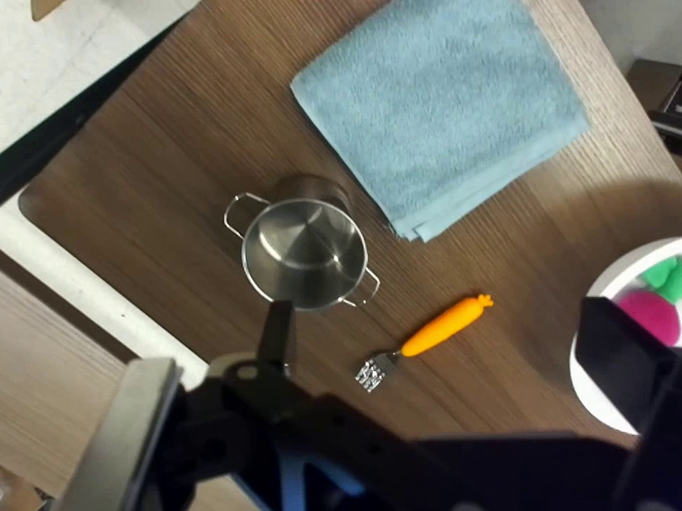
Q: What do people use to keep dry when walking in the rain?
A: An umbrella or raincoat
Q: Give me the range from the camera to the spot at <436, 251>. I need it in cm.
A: Somewhere near 46.6 cm.
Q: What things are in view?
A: There is a metal pot, a folded blue cloth, a fork with an orange handle, and a white container with green and pink items, all on a wooden surface.
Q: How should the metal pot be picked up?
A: Grip it by one of its side handles or by the rim, and keep it level while lifting.
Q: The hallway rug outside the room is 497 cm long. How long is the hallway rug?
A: The hallway rug is 497 cm long.
Q: What's the depth to the bowl at <305, 253> in cm?
A: 44.7 cm, roughly.
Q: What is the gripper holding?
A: The gripper doesn't appear to be holding anything.
